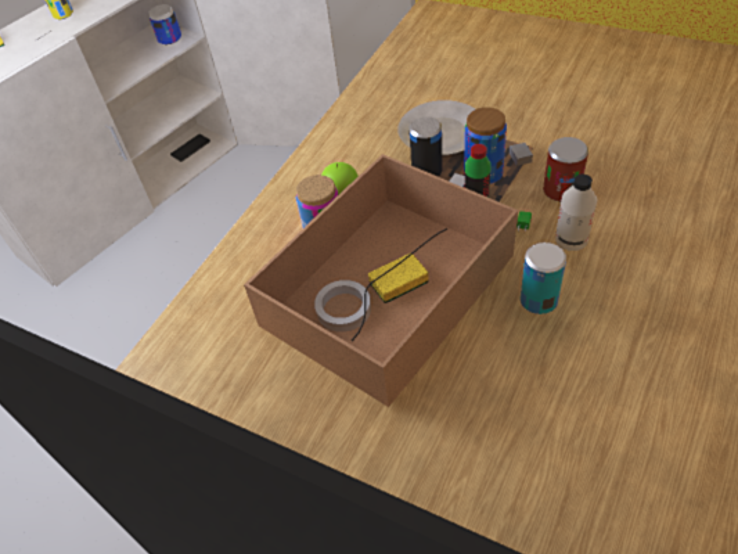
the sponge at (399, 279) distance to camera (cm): 127
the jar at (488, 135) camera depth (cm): 136
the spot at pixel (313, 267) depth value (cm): 133
